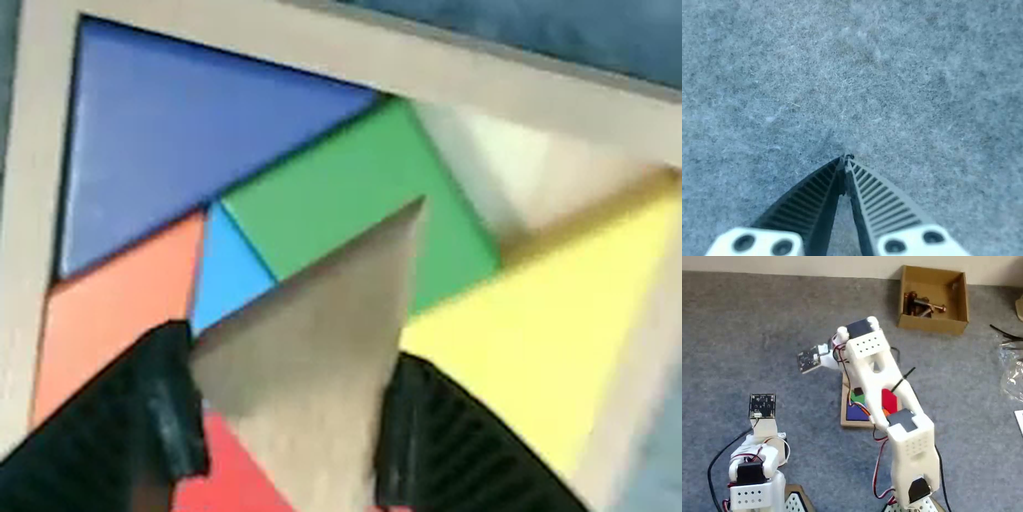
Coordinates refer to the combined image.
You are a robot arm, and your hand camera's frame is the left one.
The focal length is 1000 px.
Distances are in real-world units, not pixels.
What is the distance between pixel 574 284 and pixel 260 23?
6.9cm

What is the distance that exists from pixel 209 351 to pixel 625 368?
86mm

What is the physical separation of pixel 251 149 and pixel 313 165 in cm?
1.1

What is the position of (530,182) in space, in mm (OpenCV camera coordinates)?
(32, -12, 169)

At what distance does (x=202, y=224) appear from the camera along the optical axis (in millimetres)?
171

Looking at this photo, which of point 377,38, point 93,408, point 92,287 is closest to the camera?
point 93,408

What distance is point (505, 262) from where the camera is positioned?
0.17 meters

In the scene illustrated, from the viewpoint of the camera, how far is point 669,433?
195 mm

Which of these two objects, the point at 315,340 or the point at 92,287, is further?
the point at 92,287

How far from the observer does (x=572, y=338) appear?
0.577ft

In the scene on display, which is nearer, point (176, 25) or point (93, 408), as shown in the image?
point (93, 408)

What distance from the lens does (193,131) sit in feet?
0.54

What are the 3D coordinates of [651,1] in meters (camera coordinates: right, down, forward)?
(0.049, -0.040, 0.156)

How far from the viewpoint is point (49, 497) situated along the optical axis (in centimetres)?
9.7

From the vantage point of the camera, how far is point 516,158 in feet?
0.55

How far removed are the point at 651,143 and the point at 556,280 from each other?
28 millimetres

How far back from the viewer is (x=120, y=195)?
170 mm

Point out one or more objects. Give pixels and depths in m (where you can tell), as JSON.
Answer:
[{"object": "plain wooden triangle", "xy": [311, 364], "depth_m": 0.118}, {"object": "blue triangle", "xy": [178, 118], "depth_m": 0.163}, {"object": "green square", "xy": [344, 198], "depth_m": 0.166}, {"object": "small light-blue triangle", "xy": [238, 289]}, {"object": "yellow triangle", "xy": [554, 322], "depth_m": 0.174}]
